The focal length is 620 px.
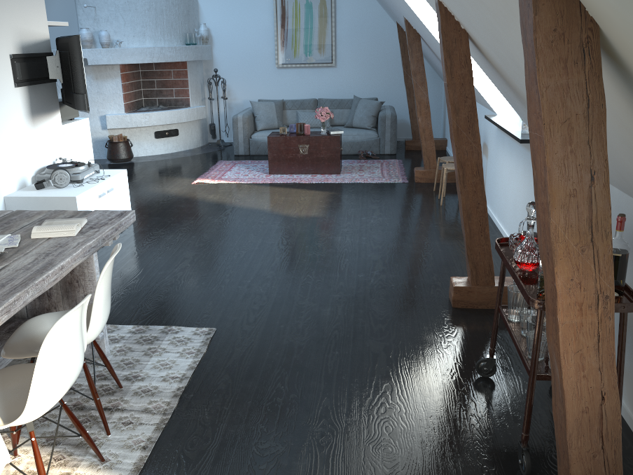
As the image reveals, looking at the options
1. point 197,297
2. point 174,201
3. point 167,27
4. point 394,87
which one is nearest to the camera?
point 197,297

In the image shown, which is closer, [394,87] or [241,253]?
[241,253]

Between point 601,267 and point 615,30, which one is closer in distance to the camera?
point 615,30

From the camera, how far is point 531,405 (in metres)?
2.39

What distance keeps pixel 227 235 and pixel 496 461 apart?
3.46 metres

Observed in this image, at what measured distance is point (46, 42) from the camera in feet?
18.2

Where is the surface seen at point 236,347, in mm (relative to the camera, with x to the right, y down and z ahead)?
(-451, 620, 3491)

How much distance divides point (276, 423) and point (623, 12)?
85.0 inches

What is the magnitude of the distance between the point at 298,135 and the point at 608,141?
5762mm

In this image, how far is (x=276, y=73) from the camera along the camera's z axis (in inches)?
400

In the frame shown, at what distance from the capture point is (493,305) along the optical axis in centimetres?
392

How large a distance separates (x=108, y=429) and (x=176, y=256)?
93.6 inches

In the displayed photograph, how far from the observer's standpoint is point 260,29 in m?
9.97

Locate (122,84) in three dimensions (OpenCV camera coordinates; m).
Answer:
(-2.86, -2.25, 9.09)

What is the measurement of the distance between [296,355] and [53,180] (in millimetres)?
2891

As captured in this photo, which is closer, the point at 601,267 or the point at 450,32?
the point at 601,267

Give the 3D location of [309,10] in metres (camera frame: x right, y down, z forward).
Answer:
(-0.12, -3.58, 9.79)

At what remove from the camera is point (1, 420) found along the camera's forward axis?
2143mm

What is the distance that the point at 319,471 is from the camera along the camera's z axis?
249 centimetres

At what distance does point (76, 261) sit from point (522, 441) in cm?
199

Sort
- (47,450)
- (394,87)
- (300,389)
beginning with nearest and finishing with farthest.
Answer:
(47,450) → (300,389) → (394,87)

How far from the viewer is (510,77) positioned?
3297mm

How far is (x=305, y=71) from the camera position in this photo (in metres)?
10.1
